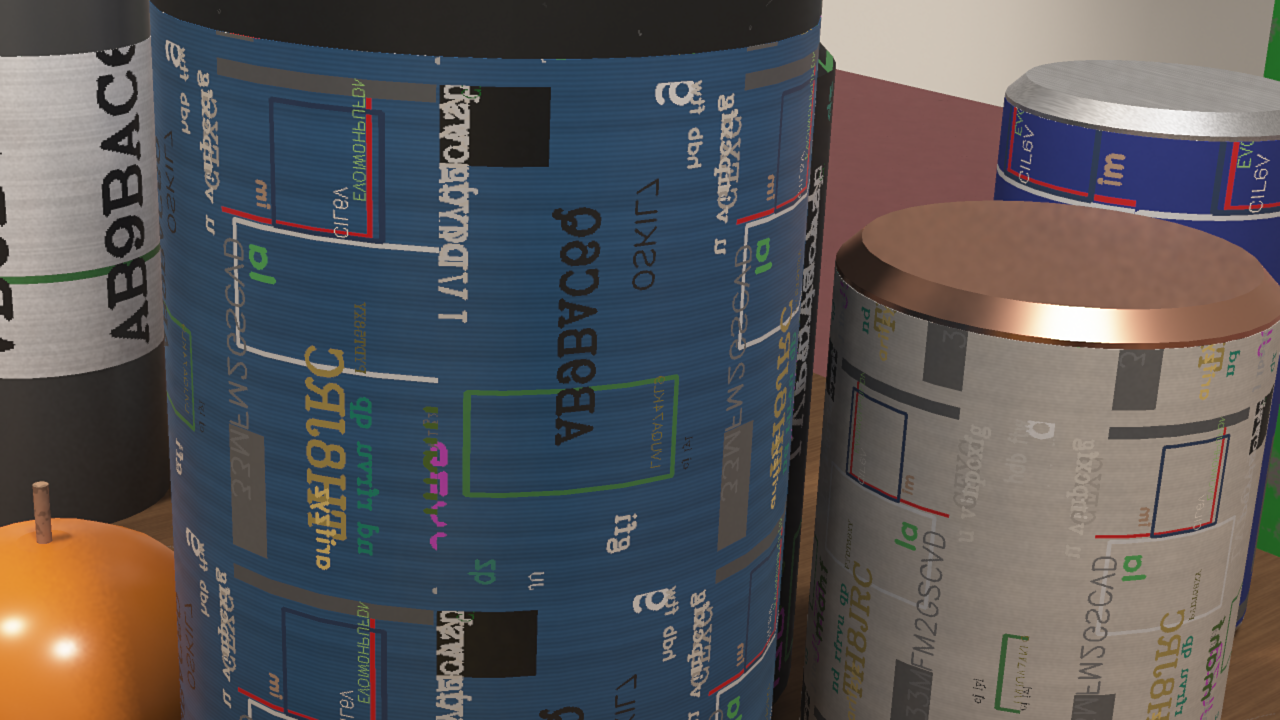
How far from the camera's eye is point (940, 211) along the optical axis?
0.33 meters

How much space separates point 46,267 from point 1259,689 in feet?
0.94

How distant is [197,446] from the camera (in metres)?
0.24

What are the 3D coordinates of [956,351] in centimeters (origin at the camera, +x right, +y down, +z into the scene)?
(4.9, -0.1, 28.7)

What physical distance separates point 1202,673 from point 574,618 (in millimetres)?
128

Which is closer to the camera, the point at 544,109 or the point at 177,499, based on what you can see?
the point at 544,109

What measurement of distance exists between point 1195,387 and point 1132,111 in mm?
103

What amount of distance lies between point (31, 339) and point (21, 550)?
0.14 metres

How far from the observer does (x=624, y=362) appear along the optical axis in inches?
8.82

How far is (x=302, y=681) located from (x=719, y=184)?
0.08 m

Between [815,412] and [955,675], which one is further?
[815,412]

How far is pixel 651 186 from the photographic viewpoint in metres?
0.22

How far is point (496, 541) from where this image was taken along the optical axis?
0.745ft

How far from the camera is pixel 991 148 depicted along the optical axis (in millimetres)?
5371

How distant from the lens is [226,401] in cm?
23.3

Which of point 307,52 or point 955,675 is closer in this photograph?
point 307,52

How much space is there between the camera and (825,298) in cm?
390.9

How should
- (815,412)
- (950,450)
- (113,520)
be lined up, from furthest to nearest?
(815,412) > (113,520) > (950,450)

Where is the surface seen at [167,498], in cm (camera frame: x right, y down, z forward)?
(-11.9, 3.5, 47.2)

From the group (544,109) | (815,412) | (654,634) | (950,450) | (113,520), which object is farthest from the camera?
(815,412)

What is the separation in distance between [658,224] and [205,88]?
56mm

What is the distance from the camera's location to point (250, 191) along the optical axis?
0.22m

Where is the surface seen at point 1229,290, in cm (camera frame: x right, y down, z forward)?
(9.3, -1.1, 29.4)
